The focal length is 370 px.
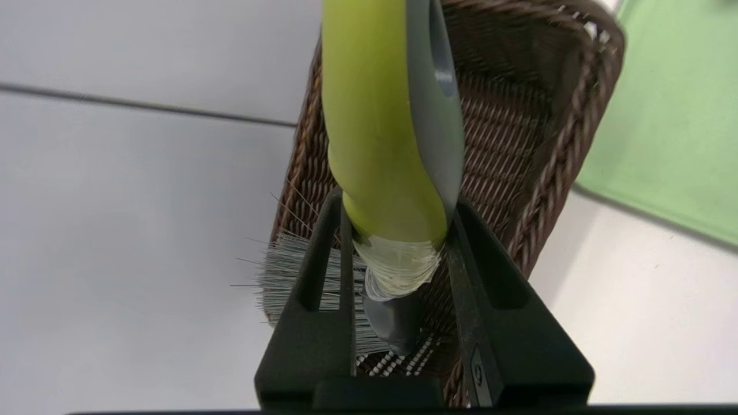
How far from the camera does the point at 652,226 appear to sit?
0.809ft

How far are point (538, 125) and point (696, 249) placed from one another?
0.417ft

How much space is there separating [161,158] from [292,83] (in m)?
0.11

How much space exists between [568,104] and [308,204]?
21.2 centimetres

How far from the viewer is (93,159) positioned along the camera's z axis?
21.1cm

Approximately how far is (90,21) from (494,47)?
23.3cm

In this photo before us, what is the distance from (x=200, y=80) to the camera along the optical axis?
0.761 feet

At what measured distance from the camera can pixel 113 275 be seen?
24.9 centimetres

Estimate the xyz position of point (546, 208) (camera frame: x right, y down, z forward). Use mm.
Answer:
(93, -1, 194)

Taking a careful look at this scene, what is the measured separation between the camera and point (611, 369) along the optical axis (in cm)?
26.7

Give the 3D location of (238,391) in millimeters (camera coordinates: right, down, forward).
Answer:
(-139, 196, 397)

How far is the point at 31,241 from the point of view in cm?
21.0

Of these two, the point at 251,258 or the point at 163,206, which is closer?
the point at 163,206

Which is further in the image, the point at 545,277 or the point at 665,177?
the point at 545,277

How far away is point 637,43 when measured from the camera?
24.3cm

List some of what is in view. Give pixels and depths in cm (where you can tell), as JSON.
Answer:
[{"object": "scrub brush", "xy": [387, 132]}, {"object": "dark brown basket", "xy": [553, 172], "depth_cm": 19.2}]

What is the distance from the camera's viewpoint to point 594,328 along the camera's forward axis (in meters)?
0.27

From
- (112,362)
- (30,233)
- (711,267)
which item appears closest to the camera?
(30,233)
